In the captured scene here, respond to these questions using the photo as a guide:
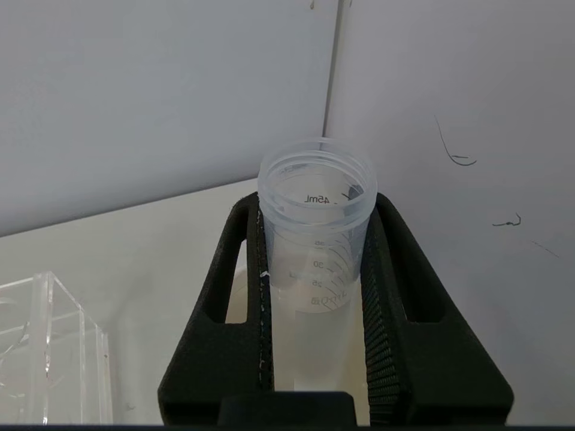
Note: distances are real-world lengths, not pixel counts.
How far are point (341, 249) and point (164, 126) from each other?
20.1cm

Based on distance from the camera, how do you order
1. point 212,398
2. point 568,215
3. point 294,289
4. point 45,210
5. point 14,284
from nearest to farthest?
point 212,398
point 294,289
point 568,215
point 14,284
point 45,210

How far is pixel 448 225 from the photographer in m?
0.210

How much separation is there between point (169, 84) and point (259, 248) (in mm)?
182

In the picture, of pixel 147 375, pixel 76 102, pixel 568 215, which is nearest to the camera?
pixel 568 215

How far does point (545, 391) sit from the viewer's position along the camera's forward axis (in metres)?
0.174

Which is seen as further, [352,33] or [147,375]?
[352,33]

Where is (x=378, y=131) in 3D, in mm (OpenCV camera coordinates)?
(58, -54, 253)

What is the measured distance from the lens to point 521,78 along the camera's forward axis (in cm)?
14.5

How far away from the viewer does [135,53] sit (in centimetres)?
22.7

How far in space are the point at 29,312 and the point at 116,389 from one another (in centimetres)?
7.3

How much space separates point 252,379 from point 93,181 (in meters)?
0.255

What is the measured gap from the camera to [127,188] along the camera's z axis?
0.296m

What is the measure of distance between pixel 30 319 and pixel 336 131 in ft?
0.784

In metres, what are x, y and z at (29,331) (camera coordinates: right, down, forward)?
(-0.107, 0.048, 0.158)

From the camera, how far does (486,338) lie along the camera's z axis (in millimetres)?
204

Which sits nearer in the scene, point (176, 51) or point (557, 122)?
point (557, 122)

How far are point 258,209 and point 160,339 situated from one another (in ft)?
0.485

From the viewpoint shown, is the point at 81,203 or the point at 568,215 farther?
the point at 81,203

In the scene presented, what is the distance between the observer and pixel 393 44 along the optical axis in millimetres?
212

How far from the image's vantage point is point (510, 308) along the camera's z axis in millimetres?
182

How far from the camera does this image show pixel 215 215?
290 mm

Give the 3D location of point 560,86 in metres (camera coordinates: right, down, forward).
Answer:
(0.092, -0.043, 0.133)
